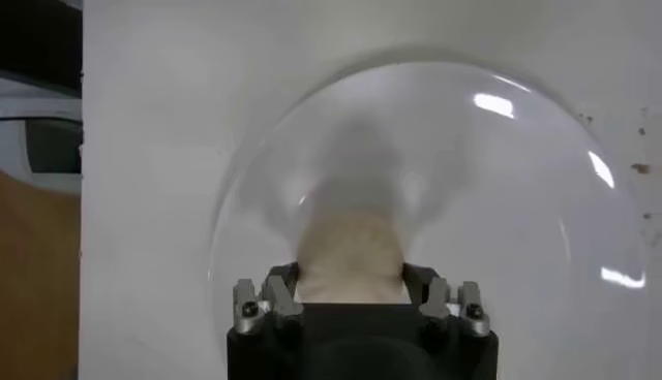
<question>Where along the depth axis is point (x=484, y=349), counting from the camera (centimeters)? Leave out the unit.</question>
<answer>13.8</answer>
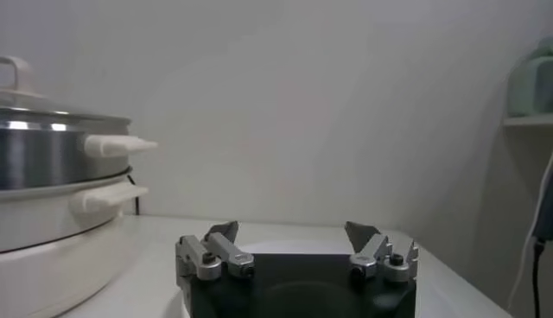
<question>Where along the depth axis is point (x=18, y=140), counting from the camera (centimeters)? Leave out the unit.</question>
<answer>25.3</answer>
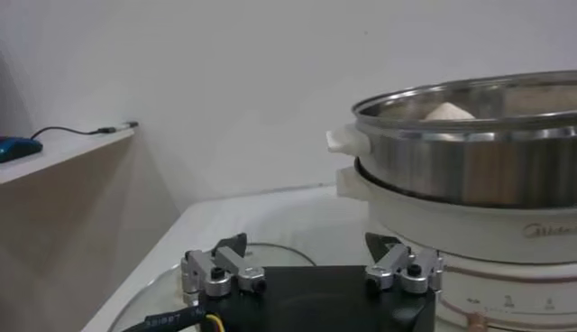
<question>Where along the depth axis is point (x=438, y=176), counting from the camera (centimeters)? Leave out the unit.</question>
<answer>24.9</answer>
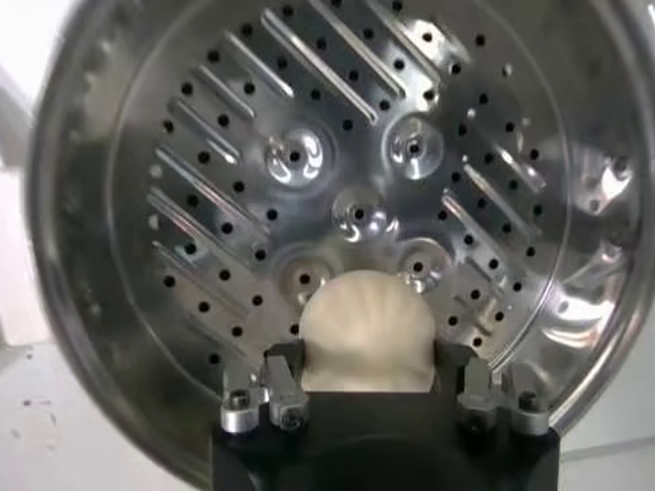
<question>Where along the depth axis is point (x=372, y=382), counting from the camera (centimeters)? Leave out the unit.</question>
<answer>22.5</answer>
